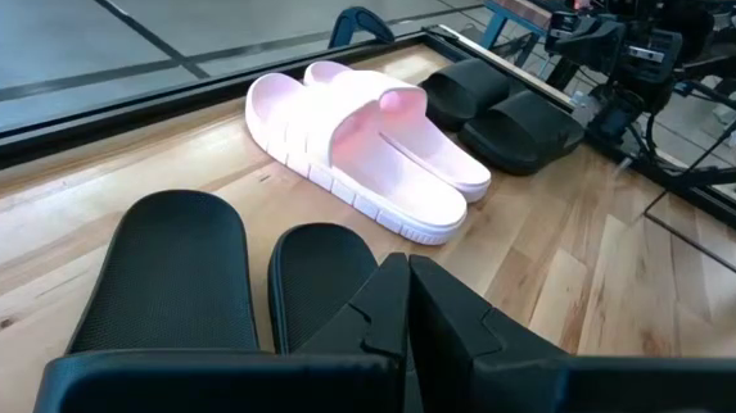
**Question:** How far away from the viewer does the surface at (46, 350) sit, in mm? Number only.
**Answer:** 215

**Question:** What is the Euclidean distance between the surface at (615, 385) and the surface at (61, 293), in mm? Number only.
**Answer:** 283

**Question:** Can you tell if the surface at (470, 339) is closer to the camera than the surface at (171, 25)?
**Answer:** Yes

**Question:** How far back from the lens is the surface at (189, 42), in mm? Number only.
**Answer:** 2368

